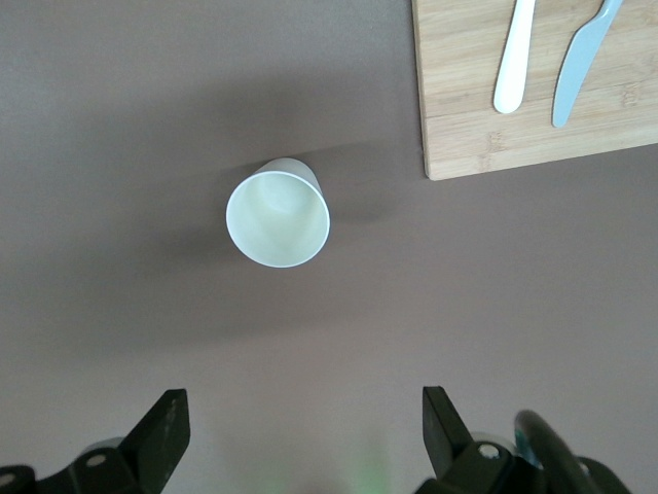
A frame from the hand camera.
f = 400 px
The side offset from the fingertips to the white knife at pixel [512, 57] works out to 0.15 meters to the right.
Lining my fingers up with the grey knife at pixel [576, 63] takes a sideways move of 0.20 meters to the right.
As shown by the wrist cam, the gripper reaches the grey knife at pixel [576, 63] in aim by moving up.
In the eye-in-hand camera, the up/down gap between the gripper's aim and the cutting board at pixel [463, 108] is 0.15 meters up.
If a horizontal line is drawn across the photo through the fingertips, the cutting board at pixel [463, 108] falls above it.
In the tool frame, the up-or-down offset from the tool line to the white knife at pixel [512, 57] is 0.19 meters up.
